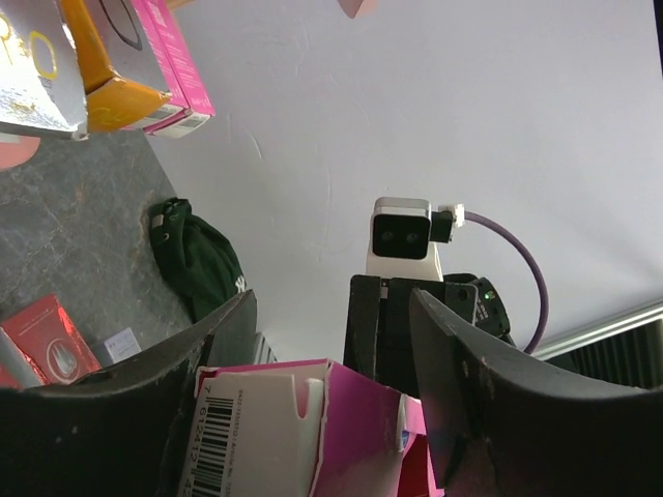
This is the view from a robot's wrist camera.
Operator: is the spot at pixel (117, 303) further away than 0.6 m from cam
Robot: no
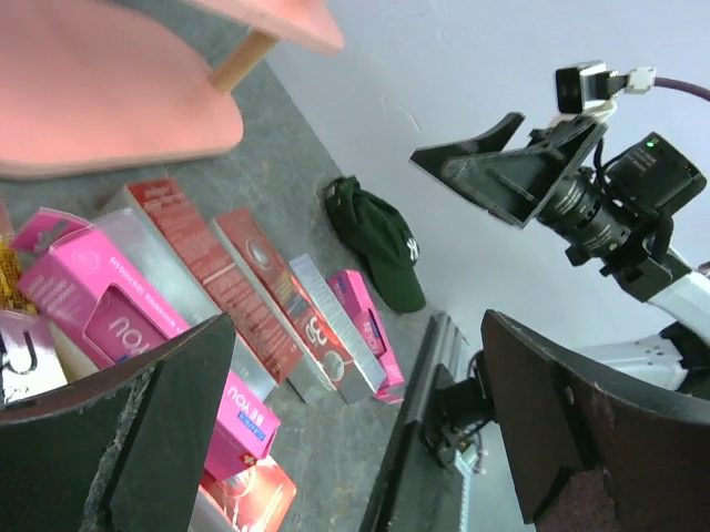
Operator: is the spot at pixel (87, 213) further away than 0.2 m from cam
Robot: yes
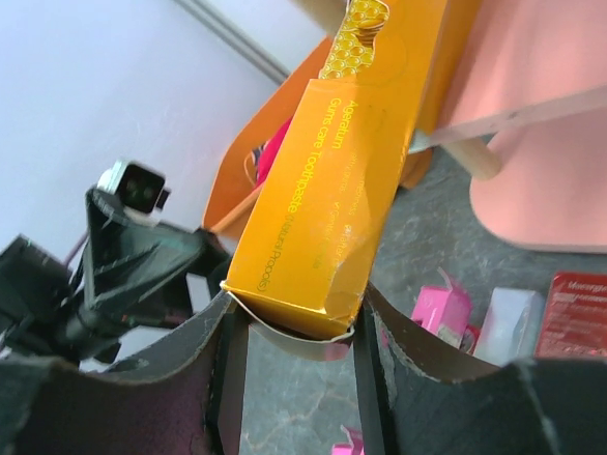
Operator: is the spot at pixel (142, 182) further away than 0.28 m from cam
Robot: yes
